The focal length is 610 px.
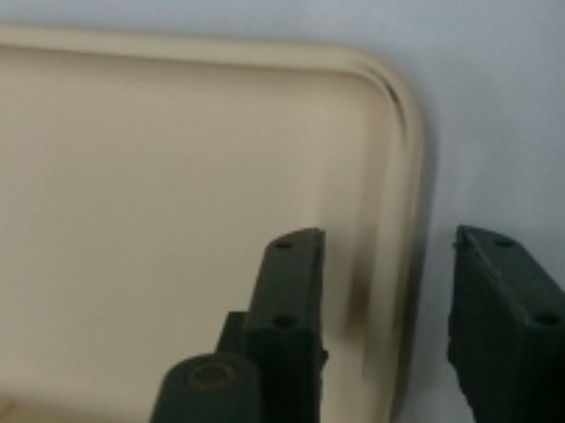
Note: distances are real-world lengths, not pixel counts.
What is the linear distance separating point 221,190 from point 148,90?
0.024 m

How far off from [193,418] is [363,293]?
2.17 inches

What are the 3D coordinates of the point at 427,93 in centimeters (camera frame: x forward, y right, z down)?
(10.4, 2.5, -2.1)

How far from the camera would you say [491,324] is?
0.245 feet

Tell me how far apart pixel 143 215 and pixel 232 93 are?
3.0 centimetres

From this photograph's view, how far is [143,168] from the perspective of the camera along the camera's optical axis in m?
0.122

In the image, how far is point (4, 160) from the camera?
0.132 m

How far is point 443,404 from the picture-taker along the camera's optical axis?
0.357 feet

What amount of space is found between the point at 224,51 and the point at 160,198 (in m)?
0.031

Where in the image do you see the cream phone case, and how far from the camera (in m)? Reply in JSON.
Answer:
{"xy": [70, 224], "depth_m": 0.129}

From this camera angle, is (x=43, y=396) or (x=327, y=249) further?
(x=43, y=396)

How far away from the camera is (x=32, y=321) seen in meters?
0.134

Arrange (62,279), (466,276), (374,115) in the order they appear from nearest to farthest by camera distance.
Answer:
(466,276)
(374,115)
(62,279)

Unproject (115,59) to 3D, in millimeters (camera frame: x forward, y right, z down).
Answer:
(122, -32, -29)

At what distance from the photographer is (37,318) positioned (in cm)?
13.4

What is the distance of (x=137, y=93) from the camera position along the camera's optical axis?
0.398 ft

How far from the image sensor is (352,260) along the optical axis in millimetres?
111

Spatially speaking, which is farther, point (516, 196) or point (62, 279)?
point (62, 279)
